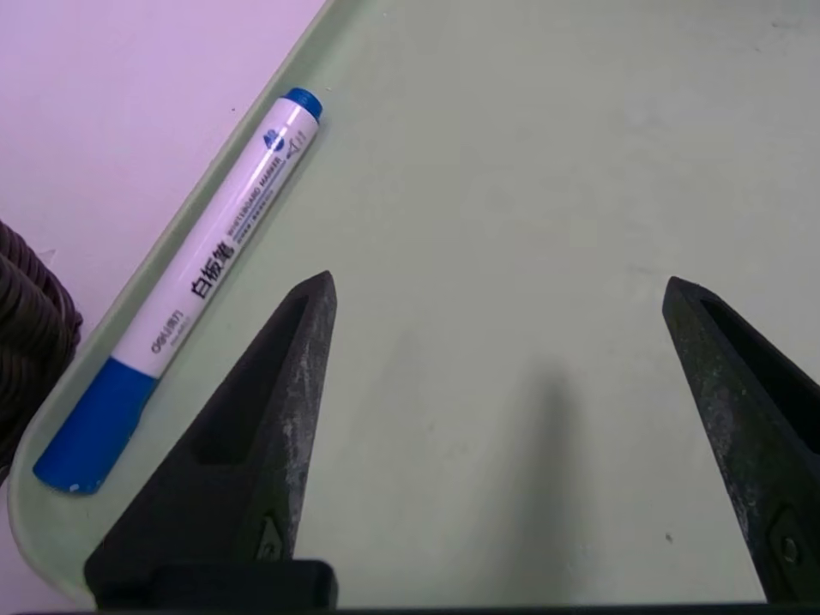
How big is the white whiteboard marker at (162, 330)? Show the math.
Real size ~ 14.9 cm
Edges: (58, 490), (315, 97)
Size in the image = sqrt((315 - 58)**2 + (490 - 97)**2) = 470 px
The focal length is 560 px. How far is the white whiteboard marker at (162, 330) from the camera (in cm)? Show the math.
Depth = focal length * real size / size in the image = 560 * 14.9 / 470 = 17.8 cm
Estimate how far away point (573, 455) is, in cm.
16.2
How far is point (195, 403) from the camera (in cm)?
17.6
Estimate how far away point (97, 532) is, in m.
0.17
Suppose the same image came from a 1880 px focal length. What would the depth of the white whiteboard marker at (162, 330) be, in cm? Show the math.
Depth = focal length * real size / size in the image = 1880 * 14.9 / 470 = 59.6 cm
